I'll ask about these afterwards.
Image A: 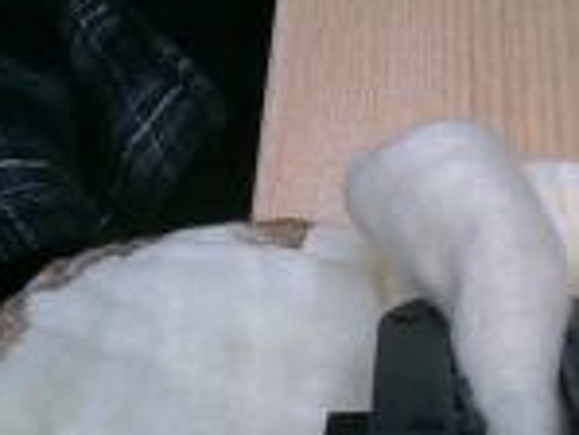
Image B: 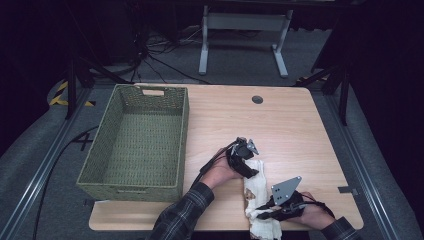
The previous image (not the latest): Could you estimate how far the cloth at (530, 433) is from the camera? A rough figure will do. 8 cm
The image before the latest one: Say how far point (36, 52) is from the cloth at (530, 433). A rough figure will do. 23 cm
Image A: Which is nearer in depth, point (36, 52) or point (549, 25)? point (549, 25)
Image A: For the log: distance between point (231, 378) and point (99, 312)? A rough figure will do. 2 cm
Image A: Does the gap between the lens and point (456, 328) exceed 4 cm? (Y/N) Y
